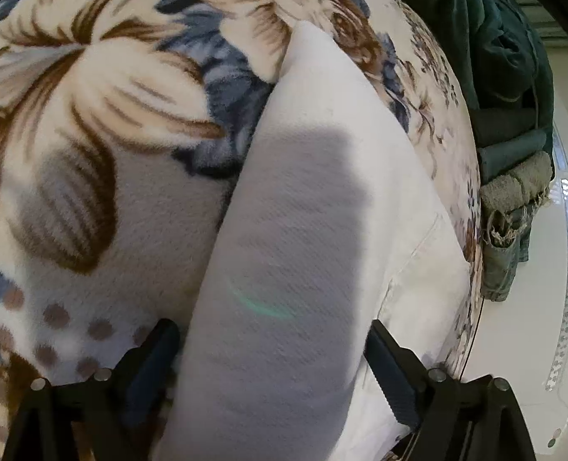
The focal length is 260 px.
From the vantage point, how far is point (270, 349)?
0.244 ft

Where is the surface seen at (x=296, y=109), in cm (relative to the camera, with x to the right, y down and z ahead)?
(0.5, -4.7, 9.1)

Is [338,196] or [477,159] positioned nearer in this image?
[338,196]

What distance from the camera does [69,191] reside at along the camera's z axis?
61 millimetres

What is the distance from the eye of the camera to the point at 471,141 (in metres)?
0.38

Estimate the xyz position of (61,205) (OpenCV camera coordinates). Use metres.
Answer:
(-0.071, -0.010, 0.059)

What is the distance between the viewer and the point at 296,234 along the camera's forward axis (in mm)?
83

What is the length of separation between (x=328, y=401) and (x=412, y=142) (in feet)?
0.68

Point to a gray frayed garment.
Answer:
[516, 184]

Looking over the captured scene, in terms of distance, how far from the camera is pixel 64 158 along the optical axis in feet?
0.19

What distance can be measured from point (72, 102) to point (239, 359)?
10.7 cm

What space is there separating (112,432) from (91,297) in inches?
1.84

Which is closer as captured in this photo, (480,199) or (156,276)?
(156,276)

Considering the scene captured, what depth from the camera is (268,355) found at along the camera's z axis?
0.07 meters

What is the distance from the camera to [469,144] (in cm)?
35.9

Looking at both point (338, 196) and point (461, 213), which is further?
point (461, 213)

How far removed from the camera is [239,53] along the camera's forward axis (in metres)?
0.10

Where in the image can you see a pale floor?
[526,342]

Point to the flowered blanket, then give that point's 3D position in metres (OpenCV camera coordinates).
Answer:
[79,154], at (-0.068, -0.027, 0.063)

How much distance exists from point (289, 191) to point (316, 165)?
14mm
